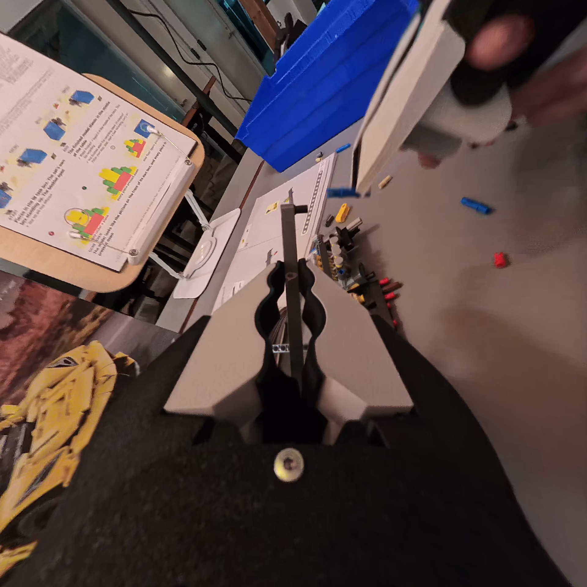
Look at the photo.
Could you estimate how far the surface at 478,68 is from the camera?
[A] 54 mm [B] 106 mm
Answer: B
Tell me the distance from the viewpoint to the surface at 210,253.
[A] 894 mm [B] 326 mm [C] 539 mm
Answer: C
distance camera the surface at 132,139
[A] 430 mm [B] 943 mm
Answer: A
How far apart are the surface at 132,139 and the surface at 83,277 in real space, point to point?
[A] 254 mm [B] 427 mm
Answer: A
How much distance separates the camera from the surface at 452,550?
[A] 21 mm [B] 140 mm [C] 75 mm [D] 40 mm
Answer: D
